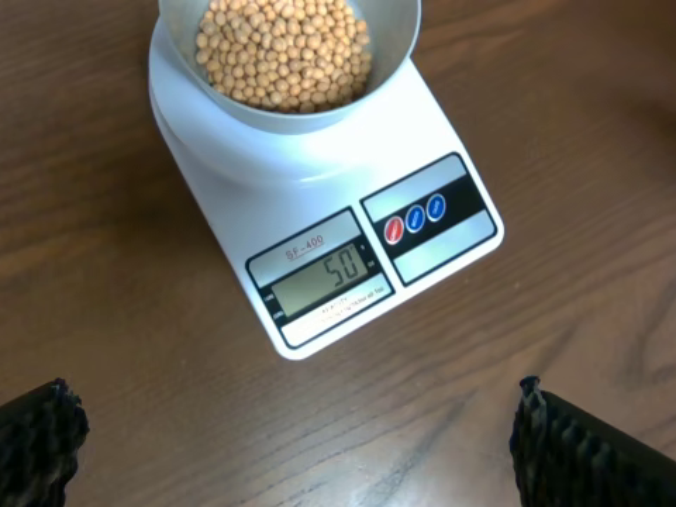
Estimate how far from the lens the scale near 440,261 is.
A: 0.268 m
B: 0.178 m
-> A
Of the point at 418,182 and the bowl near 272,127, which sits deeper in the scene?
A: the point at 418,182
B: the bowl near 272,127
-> A
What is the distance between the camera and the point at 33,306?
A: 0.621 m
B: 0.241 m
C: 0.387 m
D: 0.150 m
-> B
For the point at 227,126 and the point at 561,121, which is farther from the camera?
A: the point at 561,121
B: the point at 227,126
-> A
